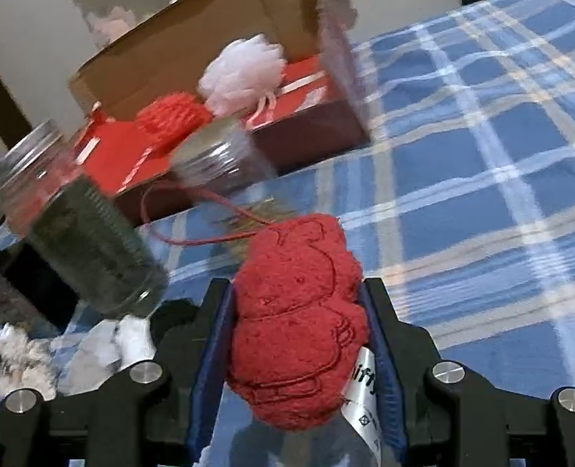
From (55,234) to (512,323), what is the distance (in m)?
0.23

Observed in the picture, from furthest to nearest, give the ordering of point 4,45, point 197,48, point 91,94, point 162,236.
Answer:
1. point 4,45
2. point 91,94
3. point 197,48
4. point 162,236

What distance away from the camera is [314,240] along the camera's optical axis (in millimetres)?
127

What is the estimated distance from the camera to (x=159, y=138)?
0.44 metres

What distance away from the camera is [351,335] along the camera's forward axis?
9.7 cm

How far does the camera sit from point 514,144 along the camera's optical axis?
20.5cm

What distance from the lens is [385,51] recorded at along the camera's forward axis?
40.5 centimetres

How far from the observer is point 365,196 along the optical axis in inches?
9.43

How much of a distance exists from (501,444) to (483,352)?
88 millimetres

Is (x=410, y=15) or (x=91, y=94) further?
(x=410, y=15)

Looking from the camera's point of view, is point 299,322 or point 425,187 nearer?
point 299,322

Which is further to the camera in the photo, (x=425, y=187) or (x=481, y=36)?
(x=481, y=36)

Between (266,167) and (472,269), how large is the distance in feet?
0.36

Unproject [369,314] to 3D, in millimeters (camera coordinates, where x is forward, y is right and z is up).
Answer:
(100, 20, -20)

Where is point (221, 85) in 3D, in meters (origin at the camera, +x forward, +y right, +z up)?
(0.406, -0.067, 0.148)

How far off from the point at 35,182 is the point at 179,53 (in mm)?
366

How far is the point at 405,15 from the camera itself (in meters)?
1.24

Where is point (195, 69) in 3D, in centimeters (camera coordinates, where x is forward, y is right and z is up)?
(51.4, -12.0, 21.1)

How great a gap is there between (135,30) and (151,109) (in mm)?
141

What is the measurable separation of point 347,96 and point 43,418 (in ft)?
0.80

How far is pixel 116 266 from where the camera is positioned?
0.24 meters

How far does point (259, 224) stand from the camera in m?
0.21

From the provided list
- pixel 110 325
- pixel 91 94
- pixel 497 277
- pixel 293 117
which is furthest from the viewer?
pixel 91 94
